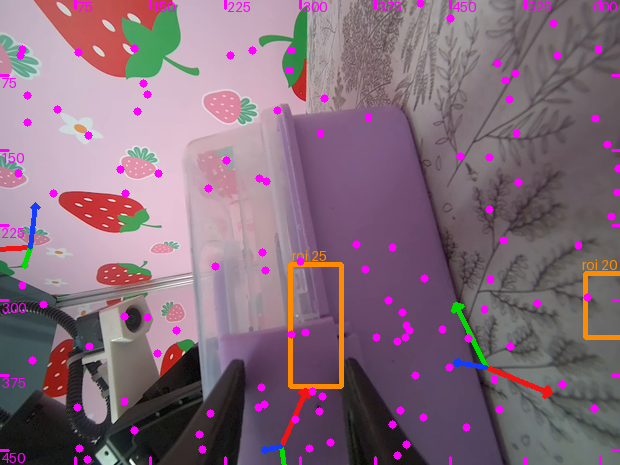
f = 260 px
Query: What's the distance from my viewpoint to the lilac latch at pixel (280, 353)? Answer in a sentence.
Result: It's 9.6 cm away.
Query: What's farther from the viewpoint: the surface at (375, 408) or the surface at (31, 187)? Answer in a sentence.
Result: It would be the surface at (31, 187).
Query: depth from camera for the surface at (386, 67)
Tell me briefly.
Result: Maybe 16.5 cm.
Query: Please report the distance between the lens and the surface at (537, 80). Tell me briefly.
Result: 8.0 cm, roughly.
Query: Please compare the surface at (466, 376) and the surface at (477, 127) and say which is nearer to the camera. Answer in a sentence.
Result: The surface at (477, 127) is nearer the lens.
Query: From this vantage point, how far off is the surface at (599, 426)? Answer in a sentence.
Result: It's about 8.2 cm away.
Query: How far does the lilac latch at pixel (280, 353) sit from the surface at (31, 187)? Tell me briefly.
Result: Straight line: 73.7 cm.
